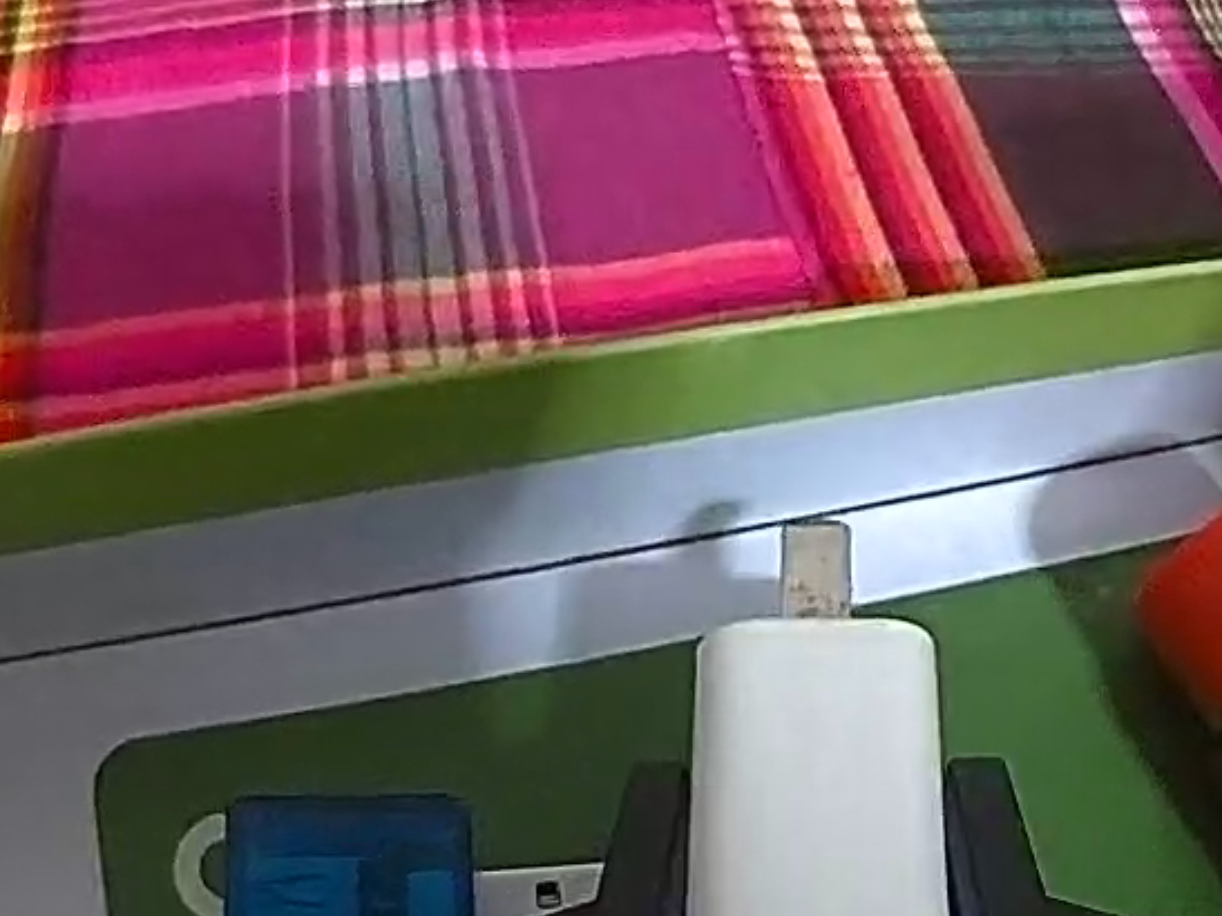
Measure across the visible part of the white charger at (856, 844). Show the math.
True span: about 1.9 cm
Edge pixels: (691, 844), (946, 844)
Apparent span = 946 - 691 = 255 px
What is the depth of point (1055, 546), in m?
0.152
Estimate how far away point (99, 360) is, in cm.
14.7
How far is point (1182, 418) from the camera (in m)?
0.156
